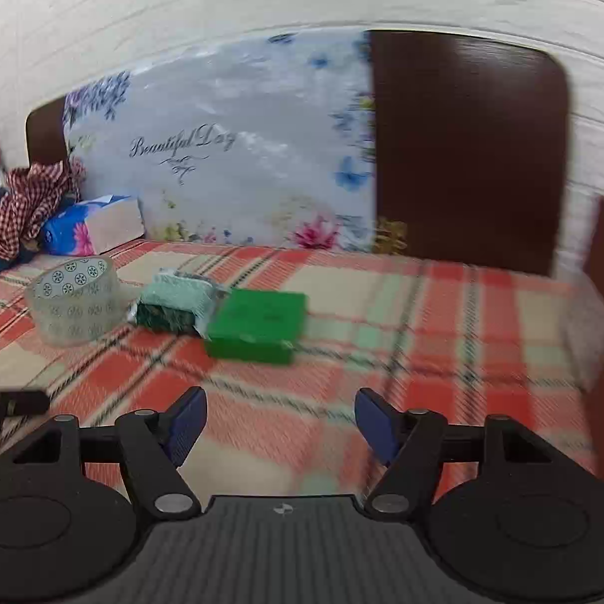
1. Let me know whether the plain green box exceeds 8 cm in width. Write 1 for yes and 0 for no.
0
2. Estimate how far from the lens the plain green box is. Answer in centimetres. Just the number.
23.8
